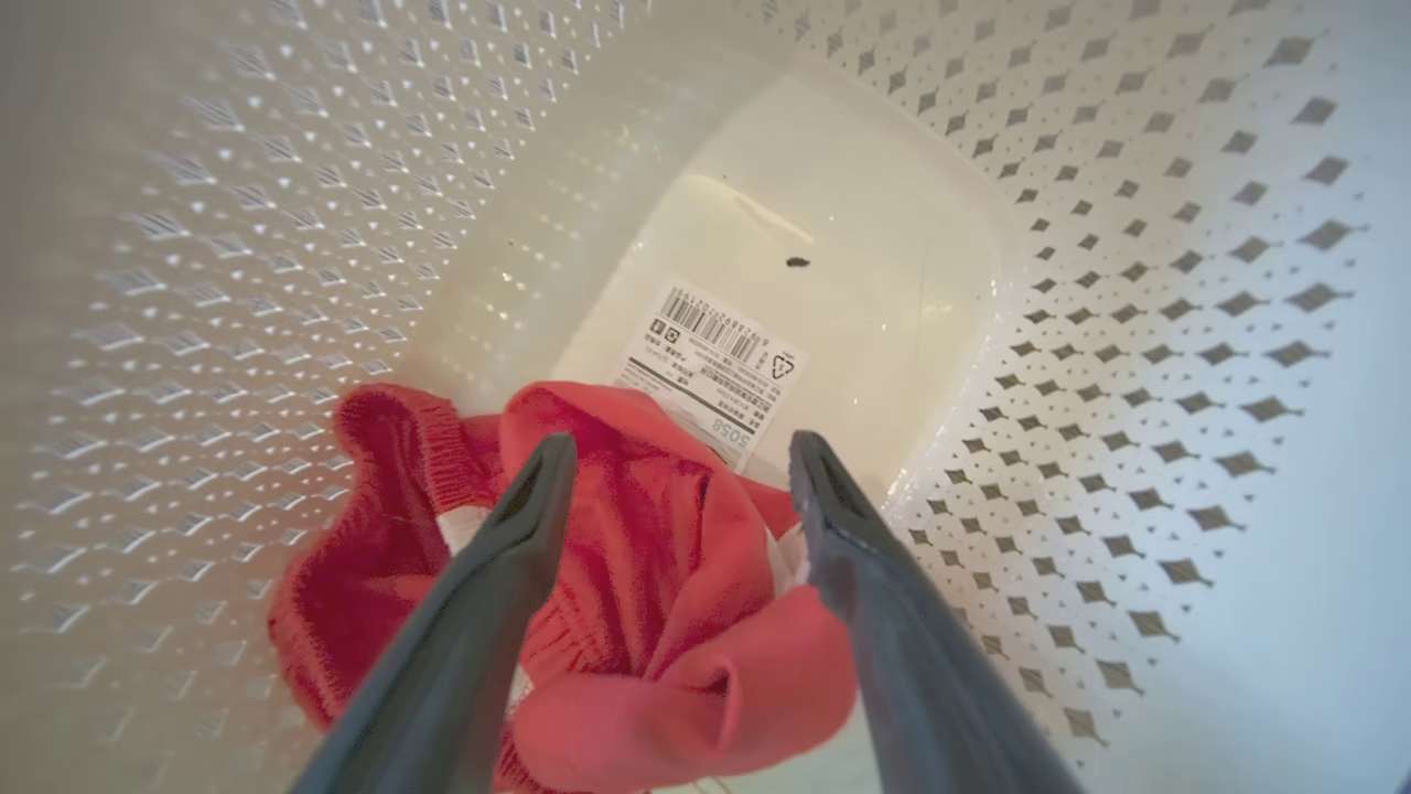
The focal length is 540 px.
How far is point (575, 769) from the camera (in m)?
0.113
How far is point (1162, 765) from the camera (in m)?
0.096
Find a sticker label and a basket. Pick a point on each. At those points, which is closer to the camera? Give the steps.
Sticker label: at (718, 354), depth ≈ 21.3 cm
Basket: at (1159, 277), depth ≈ 13.6 cm
Comparison: 13.6 < 21.3
Closer: basket
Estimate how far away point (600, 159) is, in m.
0.204
